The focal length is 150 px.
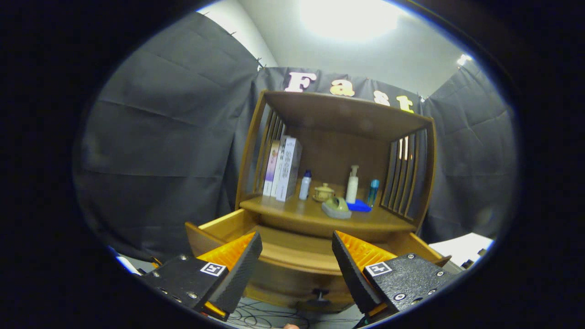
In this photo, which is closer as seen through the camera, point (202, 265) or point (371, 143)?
point (202, 265)

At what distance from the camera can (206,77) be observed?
68.7 centimetres

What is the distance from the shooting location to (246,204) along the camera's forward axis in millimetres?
396

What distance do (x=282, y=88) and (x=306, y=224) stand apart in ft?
4.57

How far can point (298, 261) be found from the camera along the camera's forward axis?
1.040ft

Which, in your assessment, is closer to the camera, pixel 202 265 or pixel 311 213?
pixel 202 265

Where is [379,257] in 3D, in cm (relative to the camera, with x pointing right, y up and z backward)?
(6.1, -7.5, -8.0)

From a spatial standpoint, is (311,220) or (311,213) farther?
(311,213)

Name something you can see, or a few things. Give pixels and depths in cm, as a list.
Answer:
- countertop stand upright boxes [284,168]: 50.9 cm
- yellow lidded pot [323,192]: 57.3 cm
- white pump bottle [352,185]: 58.8 cm
- teal bottle [372,192]: 56.3 cm
- grey block [336,207]: 41.6 cm
- small blue-capped bottle [304,185]: 57.5 cm

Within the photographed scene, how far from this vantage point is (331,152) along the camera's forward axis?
0.69 metres

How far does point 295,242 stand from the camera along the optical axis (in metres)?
0.42

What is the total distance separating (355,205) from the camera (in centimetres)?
51.3

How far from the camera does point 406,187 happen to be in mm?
437

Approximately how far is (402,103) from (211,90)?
1.67 meters

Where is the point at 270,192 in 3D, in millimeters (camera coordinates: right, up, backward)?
(-99, -94, -556)

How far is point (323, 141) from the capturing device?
703mm

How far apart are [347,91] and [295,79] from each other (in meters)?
0.54

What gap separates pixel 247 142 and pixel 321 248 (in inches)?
16.42
